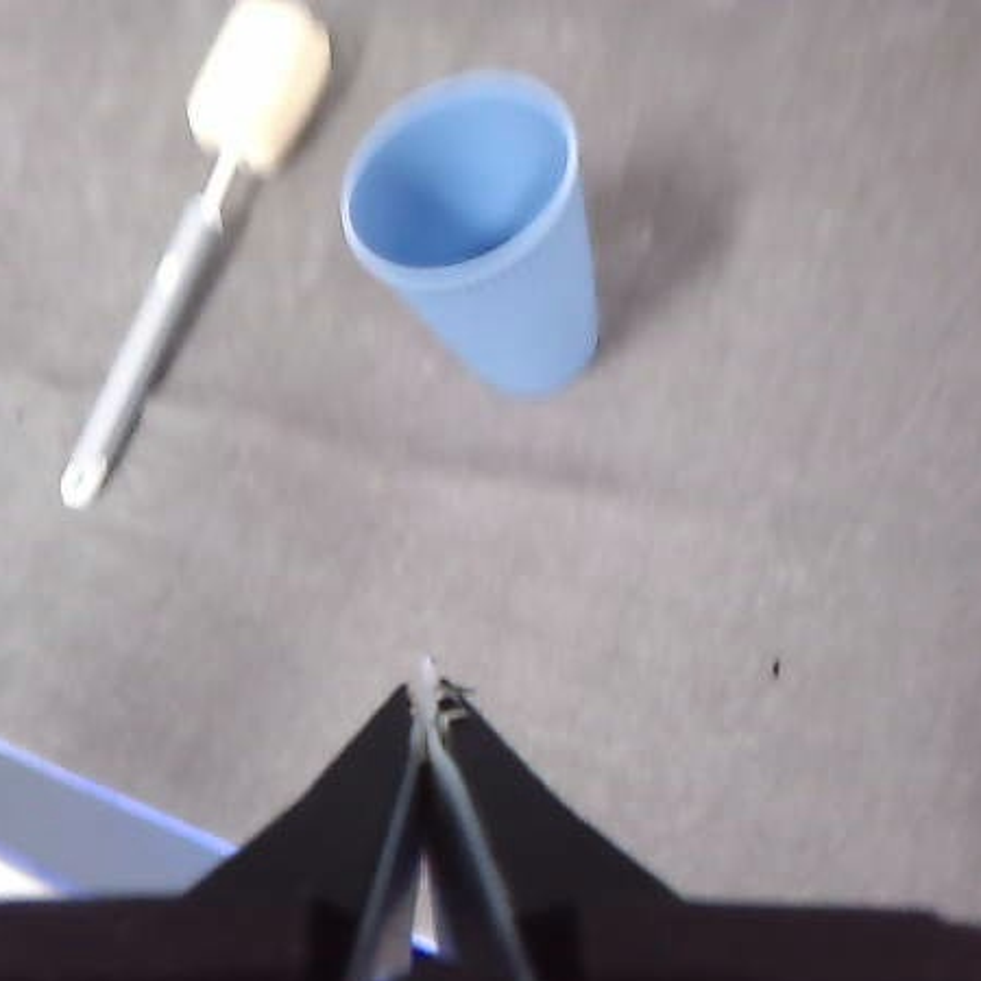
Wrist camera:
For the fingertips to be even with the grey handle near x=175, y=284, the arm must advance 0.387 m.
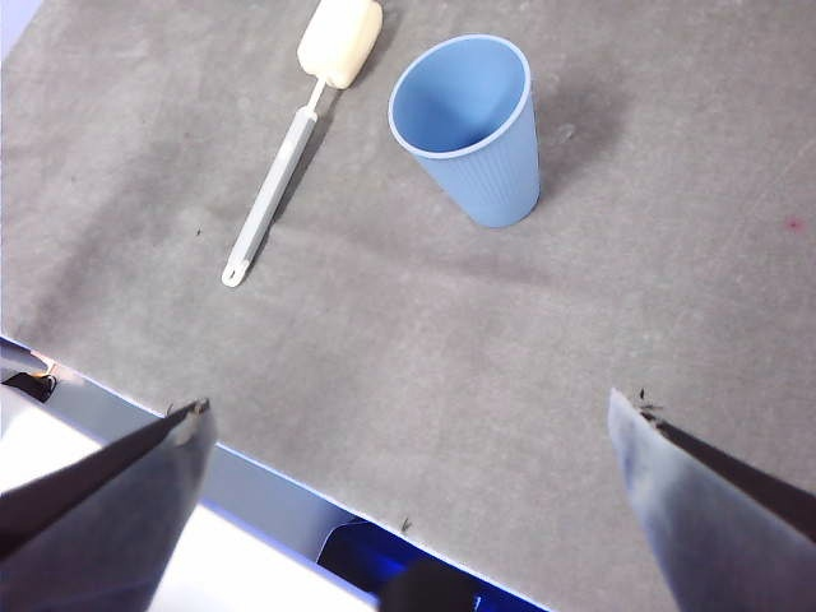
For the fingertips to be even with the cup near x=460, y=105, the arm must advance 0.289 m.
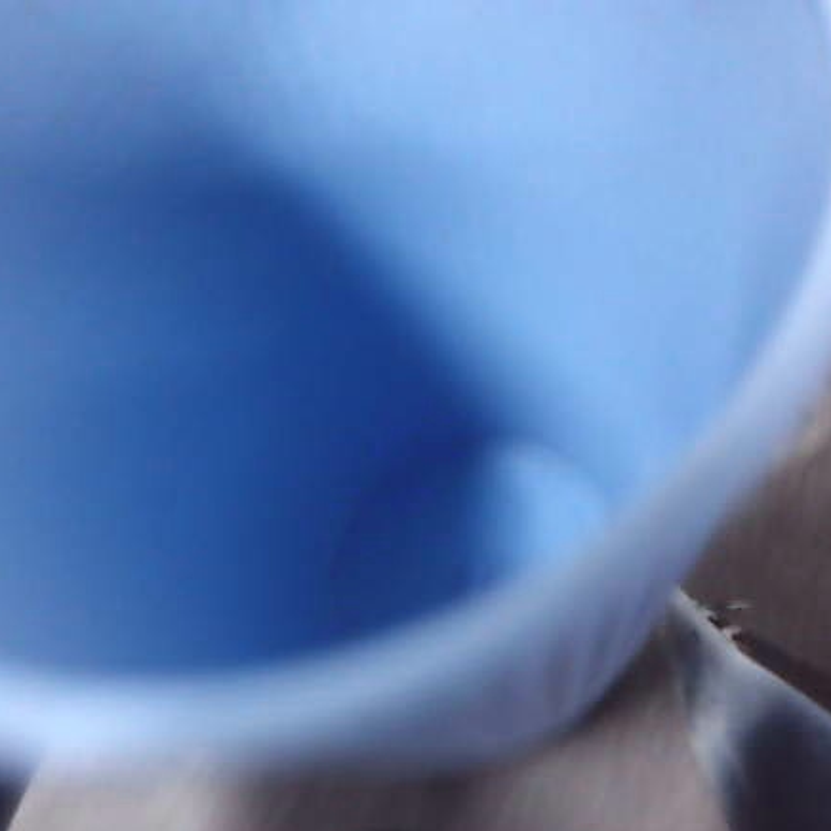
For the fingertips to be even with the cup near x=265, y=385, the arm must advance 0.009 m.
